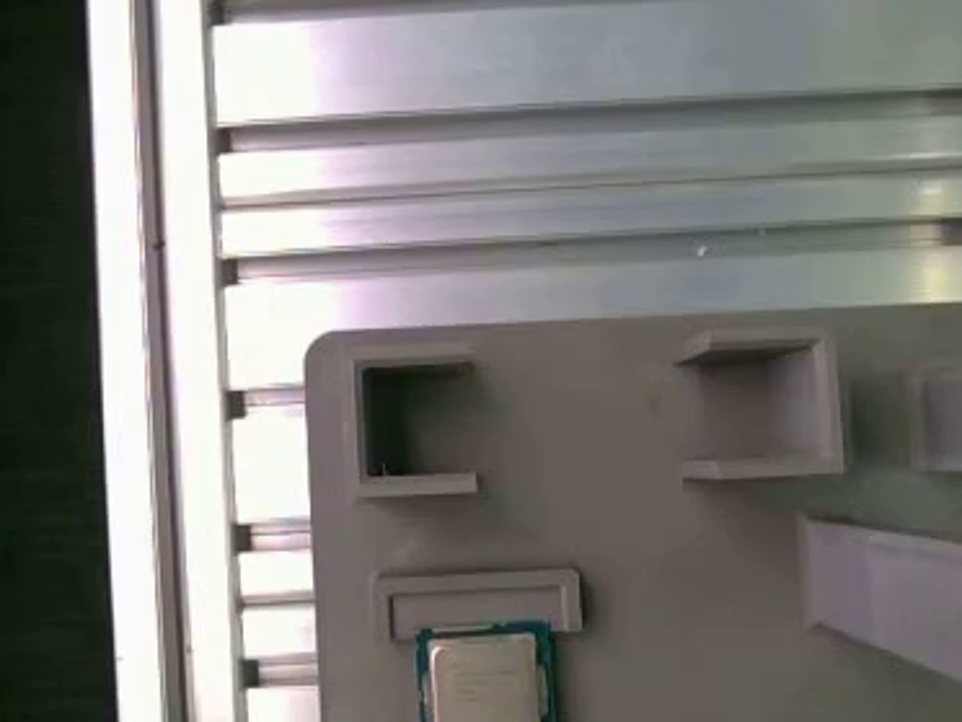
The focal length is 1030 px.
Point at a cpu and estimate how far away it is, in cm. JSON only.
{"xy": [484, 689], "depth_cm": 28.2}
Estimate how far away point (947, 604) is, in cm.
21.5
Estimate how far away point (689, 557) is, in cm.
29.7
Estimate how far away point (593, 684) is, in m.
0.296
